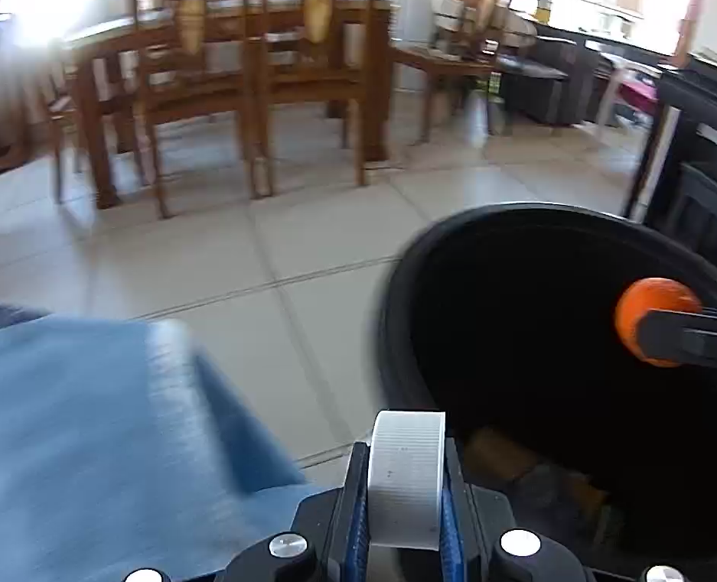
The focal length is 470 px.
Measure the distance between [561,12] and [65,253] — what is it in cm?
381.9

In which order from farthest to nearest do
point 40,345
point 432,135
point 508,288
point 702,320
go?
1. point 432,135
2. point 508,288
3. point 40,345
4. point 702,320

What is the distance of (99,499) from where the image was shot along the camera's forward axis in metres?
0.152

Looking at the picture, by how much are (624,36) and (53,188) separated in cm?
434.0

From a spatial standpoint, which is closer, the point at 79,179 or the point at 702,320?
the point at 702,320

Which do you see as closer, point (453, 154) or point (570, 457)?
point (570, 457)

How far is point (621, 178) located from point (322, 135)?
1.705m

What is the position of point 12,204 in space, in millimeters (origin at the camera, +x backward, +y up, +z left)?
(-2023, 516, 1875)

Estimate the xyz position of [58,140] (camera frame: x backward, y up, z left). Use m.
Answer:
(-1.809, 0.733, 1.409)

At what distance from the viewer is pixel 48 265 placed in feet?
5.139

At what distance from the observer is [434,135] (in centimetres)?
256.7

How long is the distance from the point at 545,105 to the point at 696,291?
2.937 meters

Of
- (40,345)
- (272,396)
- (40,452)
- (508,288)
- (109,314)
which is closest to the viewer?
(40,452)

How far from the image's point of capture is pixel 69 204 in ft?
6.387

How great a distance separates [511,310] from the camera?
0.359 meters

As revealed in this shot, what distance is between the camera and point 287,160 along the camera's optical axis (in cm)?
220.9

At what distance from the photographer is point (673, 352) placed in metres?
0.145

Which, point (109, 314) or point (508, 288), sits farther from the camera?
point (109, 314)

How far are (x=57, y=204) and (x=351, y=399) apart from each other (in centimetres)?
184.7

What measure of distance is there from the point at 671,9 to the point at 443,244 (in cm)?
439.9

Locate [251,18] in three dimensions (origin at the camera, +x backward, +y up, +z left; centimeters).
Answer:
(-149.2, 99.7, 40.8)

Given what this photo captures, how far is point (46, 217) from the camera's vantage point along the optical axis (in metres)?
1.876

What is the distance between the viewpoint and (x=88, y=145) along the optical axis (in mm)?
1730
